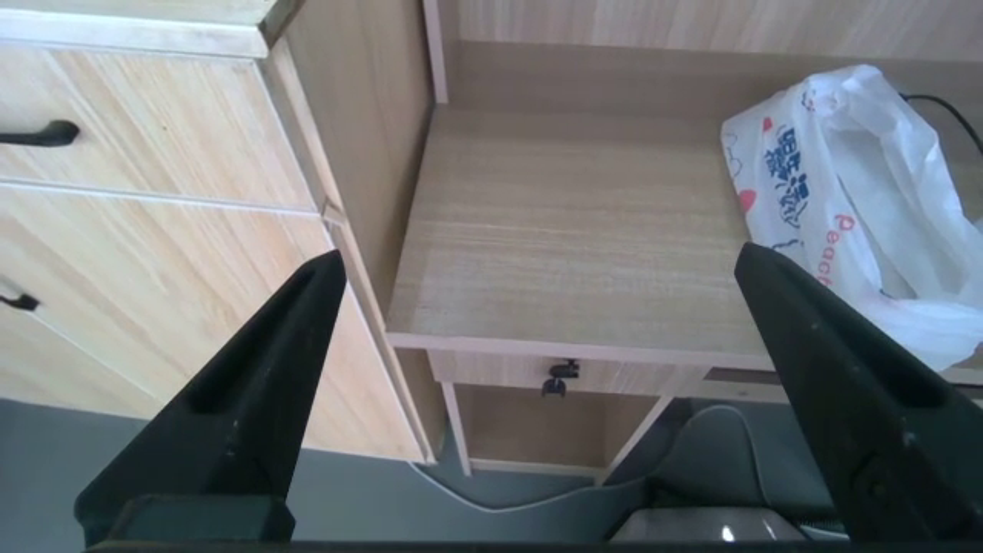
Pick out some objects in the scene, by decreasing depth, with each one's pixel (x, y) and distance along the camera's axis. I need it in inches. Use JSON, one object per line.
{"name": "white plastic bag", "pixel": [834, 172], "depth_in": 17.2}
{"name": "wooden drawer cabinet", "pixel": [220, 148], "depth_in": 13.9}

